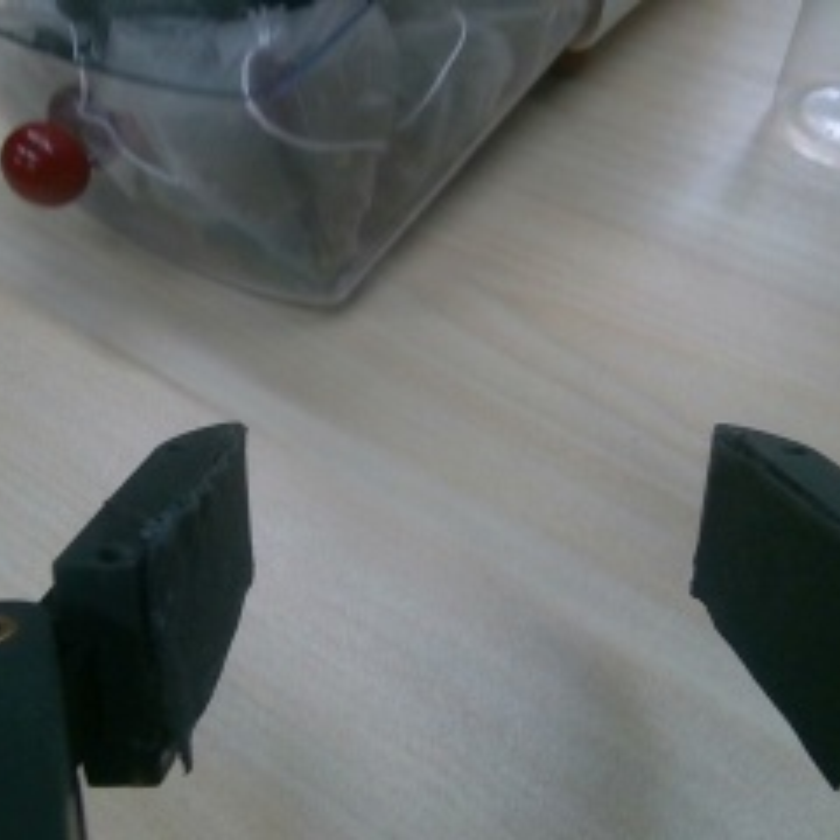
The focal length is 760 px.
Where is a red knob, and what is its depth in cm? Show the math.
Position in the image: (43, 155)
Edge pixels: (45, 124), (45, 204)
Apparent size = 204 − 124 = 80 px
Actual size ≈ 1.6 cm
Distance from the camera = focal length × actual size ÷ apparent size = 760 × 1.6 ÷ 80 = 15.2 cm
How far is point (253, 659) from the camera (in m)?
0.13
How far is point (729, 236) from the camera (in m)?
0.19
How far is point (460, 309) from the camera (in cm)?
17.8
